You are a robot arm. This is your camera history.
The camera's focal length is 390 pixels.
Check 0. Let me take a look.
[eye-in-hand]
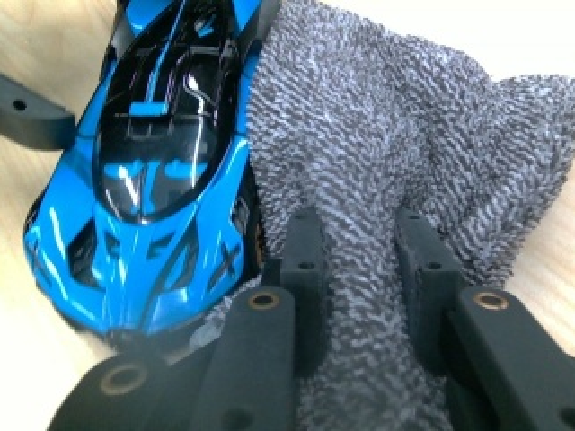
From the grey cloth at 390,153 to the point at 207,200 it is 54 millimetres.
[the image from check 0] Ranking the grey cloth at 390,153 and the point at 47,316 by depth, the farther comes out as the point at 47,316.
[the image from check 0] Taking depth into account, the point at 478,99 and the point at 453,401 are 73 millimetres apart.
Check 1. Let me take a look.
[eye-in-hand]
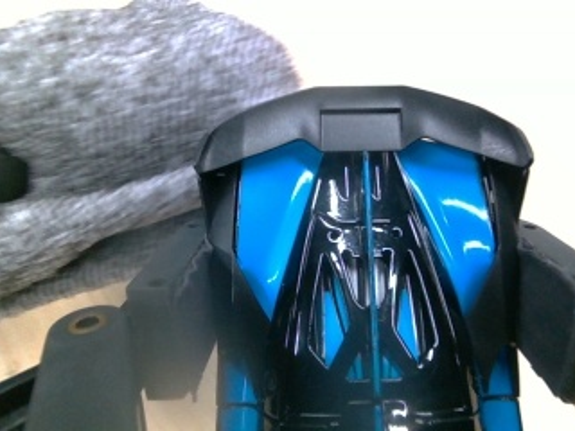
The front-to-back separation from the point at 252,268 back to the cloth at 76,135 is 23 millimetres.
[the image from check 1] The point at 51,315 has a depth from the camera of 188 millimetres.
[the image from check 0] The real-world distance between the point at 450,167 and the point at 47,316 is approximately 130 millimetres.
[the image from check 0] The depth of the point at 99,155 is 125 millimetres.
